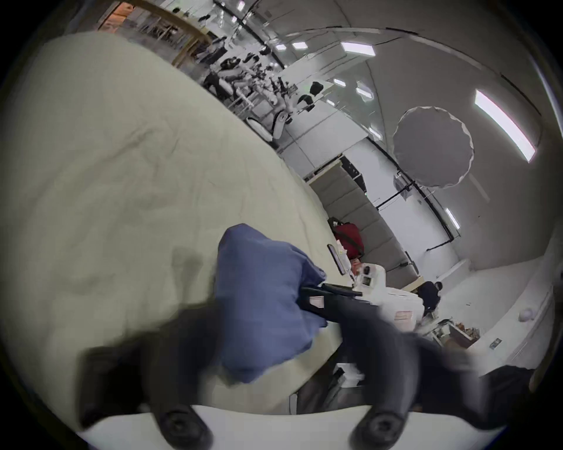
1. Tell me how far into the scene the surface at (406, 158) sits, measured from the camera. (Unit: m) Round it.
1.23 m
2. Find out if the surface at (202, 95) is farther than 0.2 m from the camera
yes
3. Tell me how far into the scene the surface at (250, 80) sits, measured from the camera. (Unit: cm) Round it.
330 cm
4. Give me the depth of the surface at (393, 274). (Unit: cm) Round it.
87 cm
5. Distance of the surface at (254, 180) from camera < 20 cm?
no
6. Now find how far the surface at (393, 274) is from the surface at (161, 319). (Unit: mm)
1134 mm
